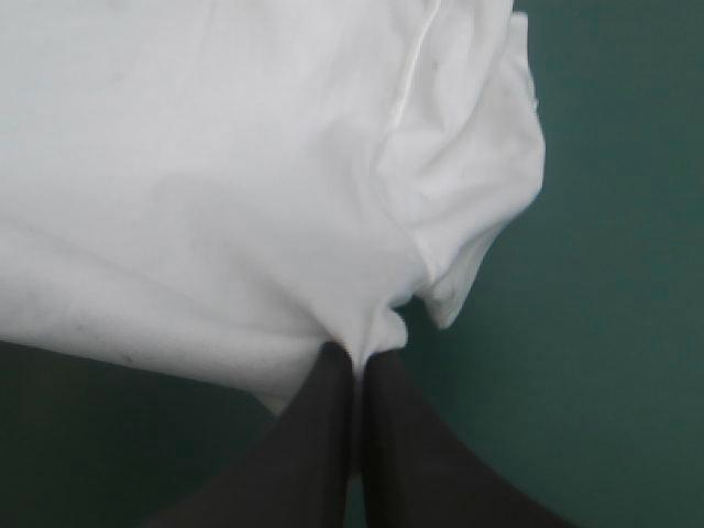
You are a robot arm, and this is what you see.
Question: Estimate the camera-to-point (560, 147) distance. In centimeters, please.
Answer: 26.4 cm

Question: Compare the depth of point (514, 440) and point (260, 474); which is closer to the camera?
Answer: point (260, 474)

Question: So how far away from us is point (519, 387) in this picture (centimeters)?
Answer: 25.6 cm

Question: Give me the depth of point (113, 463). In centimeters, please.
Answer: 27.0 cm

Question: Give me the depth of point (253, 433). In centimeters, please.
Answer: 26.3 cm

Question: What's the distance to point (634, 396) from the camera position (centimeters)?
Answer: 25.0 cm

